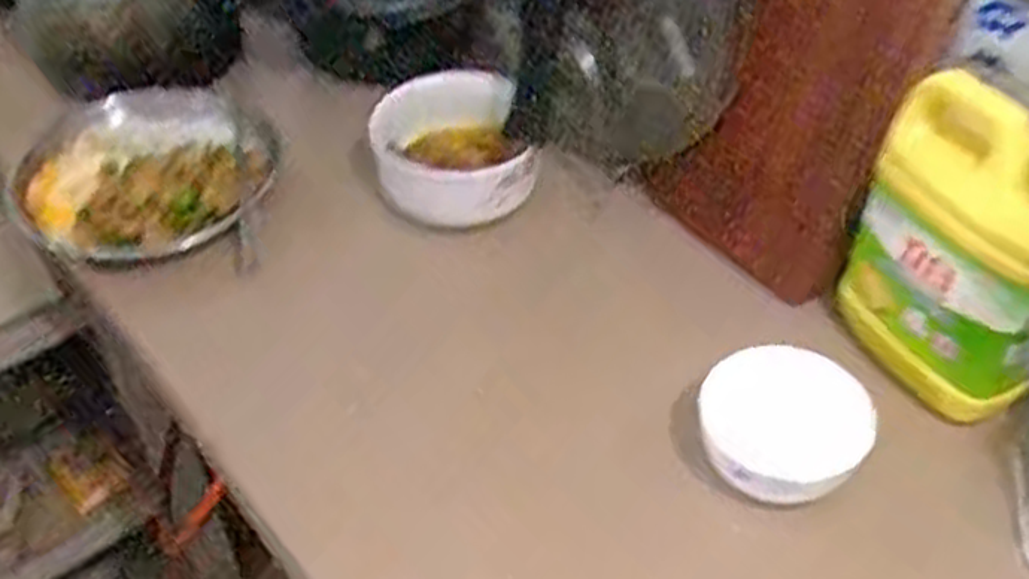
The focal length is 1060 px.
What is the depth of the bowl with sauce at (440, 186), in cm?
90.0
